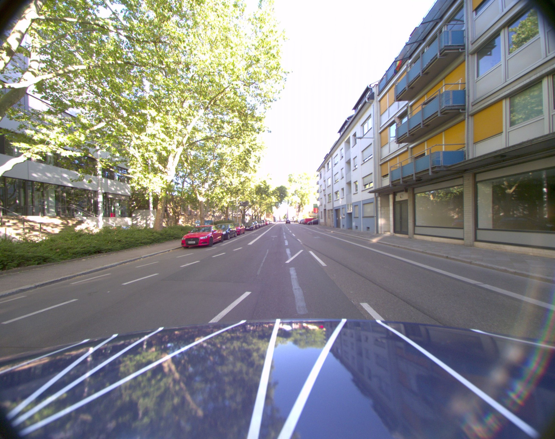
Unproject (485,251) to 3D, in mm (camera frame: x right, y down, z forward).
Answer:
(8851, 1255, 8353)

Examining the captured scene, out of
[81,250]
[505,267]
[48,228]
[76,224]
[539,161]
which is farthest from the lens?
[76,224]

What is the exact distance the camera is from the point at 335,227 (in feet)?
105

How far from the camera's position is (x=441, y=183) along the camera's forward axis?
417 inches

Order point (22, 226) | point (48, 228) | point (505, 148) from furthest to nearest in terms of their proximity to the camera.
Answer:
point (48, 228) > point (22, 226) > point (505, 148)

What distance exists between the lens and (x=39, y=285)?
5.65m

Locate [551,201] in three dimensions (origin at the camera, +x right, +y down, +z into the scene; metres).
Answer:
(20.91, -1.57, 14.95)

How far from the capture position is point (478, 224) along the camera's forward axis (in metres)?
8.73

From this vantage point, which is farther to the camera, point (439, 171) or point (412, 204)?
point (412, 204)

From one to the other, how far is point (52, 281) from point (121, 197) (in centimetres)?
2540

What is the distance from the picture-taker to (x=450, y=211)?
503 inches

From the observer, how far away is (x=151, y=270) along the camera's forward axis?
734 centimetres

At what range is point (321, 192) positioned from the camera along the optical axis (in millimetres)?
41921

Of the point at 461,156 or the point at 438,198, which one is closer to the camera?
the point at 461,156

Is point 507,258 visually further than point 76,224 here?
No

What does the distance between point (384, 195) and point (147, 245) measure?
18.5m

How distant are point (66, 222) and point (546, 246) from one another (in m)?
26.9

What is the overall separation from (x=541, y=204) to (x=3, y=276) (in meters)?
26.6

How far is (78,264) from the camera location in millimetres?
8192

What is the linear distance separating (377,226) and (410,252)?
27.4 feet

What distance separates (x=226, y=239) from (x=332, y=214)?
73.6 feet

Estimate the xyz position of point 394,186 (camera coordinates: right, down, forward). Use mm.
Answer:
(7593, -2279, 12746)

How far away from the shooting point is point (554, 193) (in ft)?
49.0
